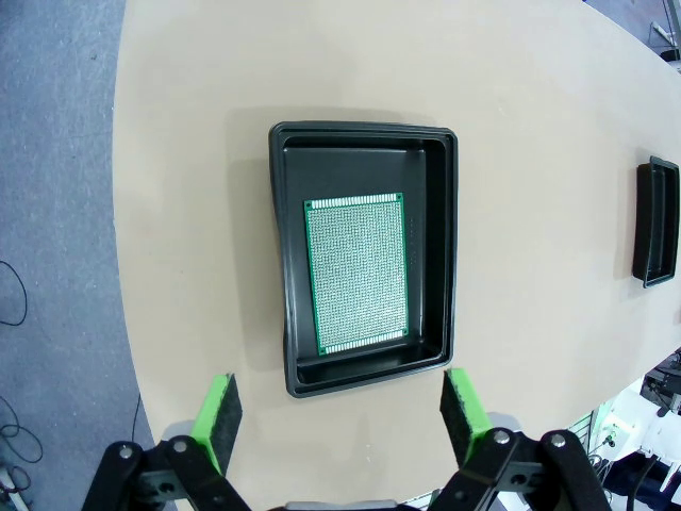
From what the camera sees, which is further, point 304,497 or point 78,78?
point 78,78

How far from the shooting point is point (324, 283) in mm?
286

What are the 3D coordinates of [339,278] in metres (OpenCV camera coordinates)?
(-0.001, 0.013, 0.290)

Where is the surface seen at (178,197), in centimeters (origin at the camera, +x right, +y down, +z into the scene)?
(-11.0, -4.3, 24.2)

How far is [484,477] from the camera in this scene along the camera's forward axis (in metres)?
0.078

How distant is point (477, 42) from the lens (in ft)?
0.993

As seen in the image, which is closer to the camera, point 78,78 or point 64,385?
point 78,78

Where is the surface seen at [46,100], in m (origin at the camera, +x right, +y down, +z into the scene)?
(-0.871, -0.473, 0.822)

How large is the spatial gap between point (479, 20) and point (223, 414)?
376 mm

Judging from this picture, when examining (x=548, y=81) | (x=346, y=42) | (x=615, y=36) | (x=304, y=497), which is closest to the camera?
(x=346, y=42)

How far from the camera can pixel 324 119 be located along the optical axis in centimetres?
26.7

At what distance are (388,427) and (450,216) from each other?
0.200 meters

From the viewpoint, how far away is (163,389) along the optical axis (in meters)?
0.258

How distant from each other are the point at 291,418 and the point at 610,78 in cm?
55.9

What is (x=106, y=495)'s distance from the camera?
0.068m

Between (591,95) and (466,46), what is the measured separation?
206mm

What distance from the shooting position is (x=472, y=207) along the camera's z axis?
0.326m

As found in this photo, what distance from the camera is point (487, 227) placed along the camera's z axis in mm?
336

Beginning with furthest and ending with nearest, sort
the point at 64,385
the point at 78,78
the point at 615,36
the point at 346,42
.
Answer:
the point at 64,385, the point at 78,78, the point at 615,36, the point at 346,42

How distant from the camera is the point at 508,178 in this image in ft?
1.104

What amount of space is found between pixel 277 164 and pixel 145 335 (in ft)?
0.500

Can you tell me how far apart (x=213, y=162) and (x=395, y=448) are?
0.302 metres

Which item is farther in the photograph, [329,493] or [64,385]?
[64,385]
